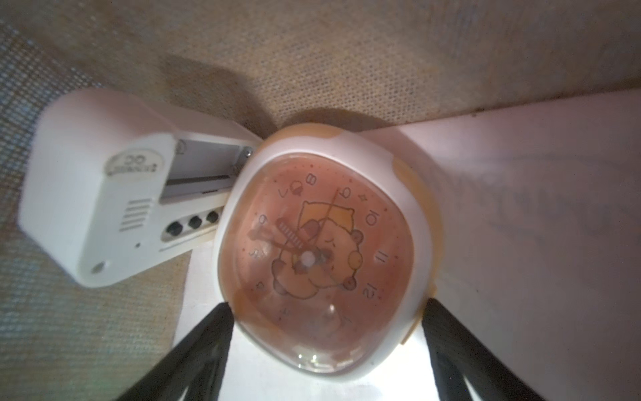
gripper-frame in-plane end effector move to the white boxy digital clock at (104, 208) (millimetres; use signs: + is right and up) ... [-62, 57]
the alarm clock at (318, 250) along-axis offset from the fingertips (millimetres) ... 13
TCP aim correction toward the alarm clock at (318, 250) (millimetres; use signs: + is right and up) ... [-1, 27]
